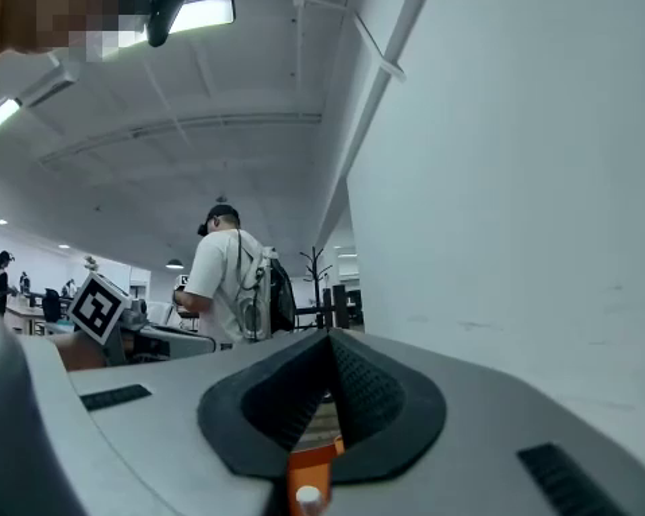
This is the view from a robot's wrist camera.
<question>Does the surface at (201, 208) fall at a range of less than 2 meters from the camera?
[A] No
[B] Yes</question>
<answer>A</answer>
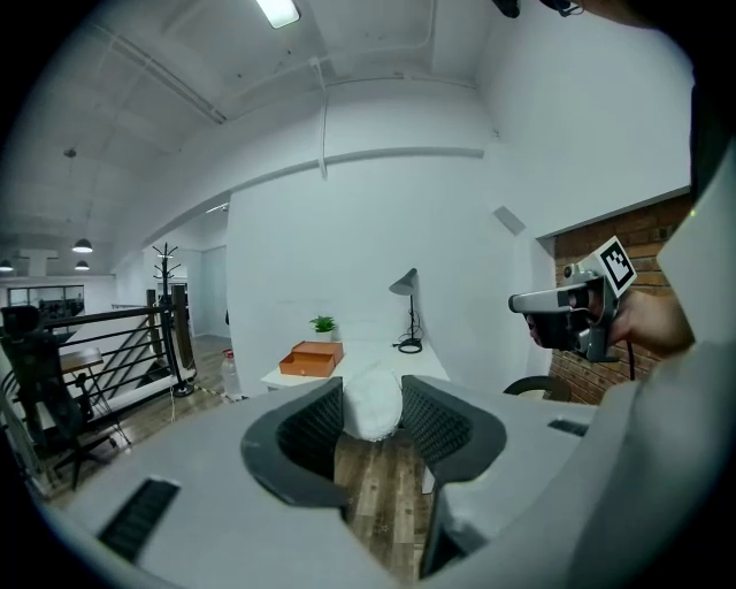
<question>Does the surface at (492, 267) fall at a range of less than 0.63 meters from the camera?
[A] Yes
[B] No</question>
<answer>B</answer>
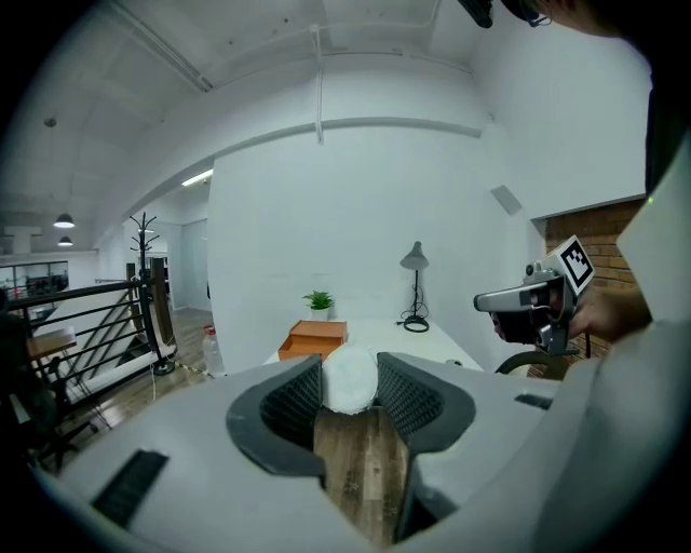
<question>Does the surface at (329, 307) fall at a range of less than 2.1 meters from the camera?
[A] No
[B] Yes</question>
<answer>B</answer>
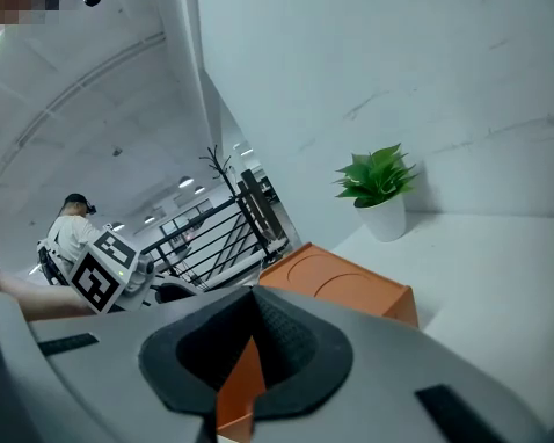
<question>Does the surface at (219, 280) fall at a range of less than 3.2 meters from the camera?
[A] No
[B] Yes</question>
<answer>B</answer>
